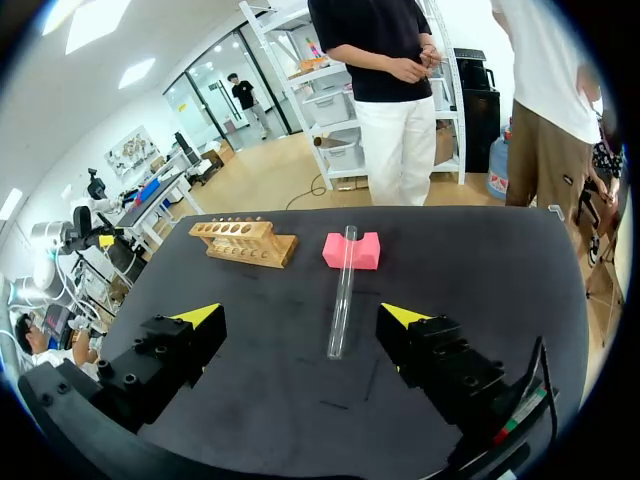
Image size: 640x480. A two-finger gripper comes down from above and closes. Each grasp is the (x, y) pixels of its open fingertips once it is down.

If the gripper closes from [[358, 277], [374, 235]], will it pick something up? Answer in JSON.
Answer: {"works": true}

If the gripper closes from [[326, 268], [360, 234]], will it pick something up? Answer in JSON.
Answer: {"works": true}

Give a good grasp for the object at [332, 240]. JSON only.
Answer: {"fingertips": [[325, 264], [382, 261]]}

